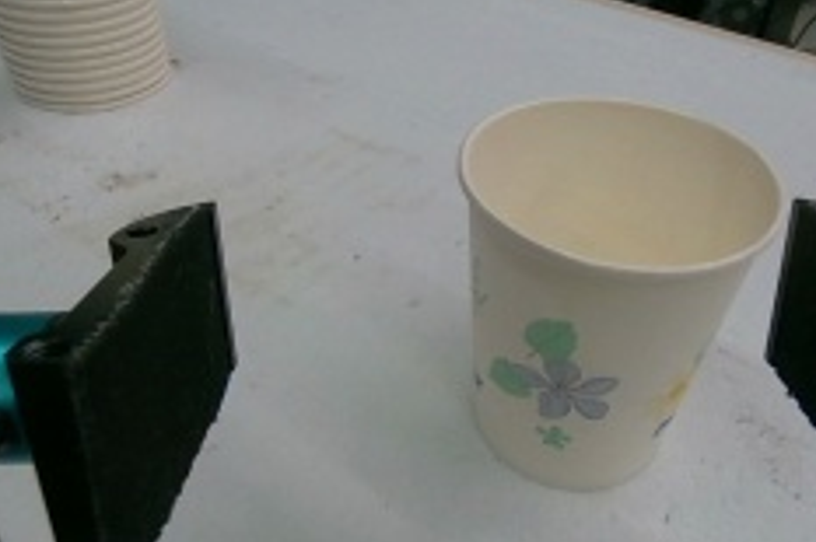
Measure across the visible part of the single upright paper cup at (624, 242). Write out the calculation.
Actual size ≈ 9.3 cm
Endpoints: (616, 104), (638, 471)
Apparent size = sqrt((638 - 616)^2 + (471 - 104)^2) = 368 px
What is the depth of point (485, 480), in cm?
19.7
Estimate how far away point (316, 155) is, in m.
0.32
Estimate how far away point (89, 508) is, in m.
0.07
